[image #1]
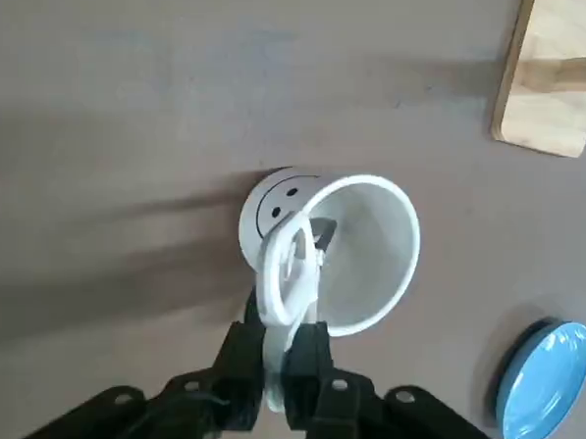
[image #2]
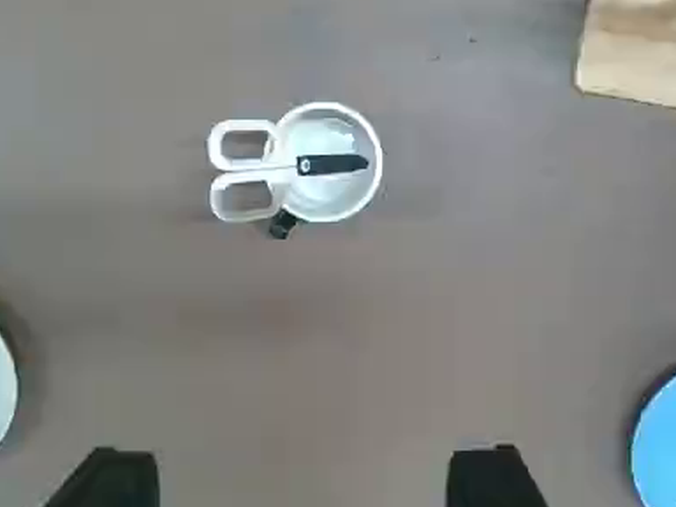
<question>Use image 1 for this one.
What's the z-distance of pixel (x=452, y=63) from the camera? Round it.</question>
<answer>The z-distance from the camera to pixel (x=452, y=63) is 0.33 m.</answer>
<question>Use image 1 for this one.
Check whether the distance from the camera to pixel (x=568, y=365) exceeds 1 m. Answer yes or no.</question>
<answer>No.</answer>
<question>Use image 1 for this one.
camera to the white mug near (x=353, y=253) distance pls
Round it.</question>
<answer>The white mug near (x=353, y=253) sits 0.27 m from the camera.</answer>
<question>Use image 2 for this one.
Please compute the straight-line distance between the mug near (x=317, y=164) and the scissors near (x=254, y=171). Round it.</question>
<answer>The scissors near (x=254, y=171) lies at a distance from the mug near (x=317, y=164) of about 0.05 m.</answer>
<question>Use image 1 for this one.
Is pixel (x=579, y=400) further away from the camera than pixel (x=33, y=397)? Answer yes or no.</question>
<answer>Yes.</answer>
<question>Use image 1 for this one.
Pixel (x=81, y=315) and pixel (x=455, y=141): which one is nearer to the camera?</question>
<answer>Depth-wise, of pixel (x=81, y=315) and pixel (x=455, y=141), the nearer is pixel (x=81, y=315).</answer>
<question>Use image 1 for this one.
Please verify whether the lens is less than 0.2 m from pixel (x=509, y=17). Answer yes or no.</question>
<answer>No.</answer>
